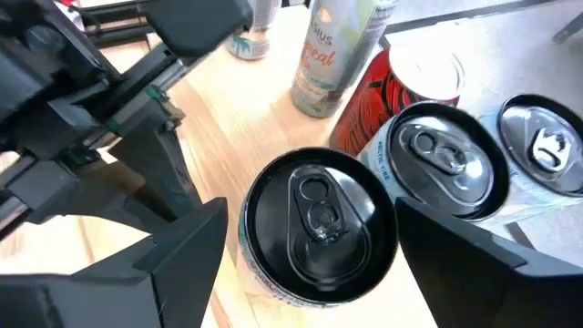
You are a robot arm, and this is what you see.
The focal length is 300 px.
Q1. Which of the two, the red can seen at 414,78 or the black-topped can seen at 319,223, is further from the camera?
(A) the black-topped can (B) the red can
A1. B

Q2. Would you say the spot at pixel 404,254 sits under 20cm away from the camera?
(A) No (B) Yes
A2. B

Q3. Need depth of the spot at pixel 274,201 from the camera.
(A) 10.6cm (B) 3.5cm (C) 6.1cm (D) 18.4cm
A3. A

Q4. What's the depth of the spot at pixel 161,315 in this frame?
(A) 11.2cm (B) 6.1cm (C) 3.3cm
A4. B

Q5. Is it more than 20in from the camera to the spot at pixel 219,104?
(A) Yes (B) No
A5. B

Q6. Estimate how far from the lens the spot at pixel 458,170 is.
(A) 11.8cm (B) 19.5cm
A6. A

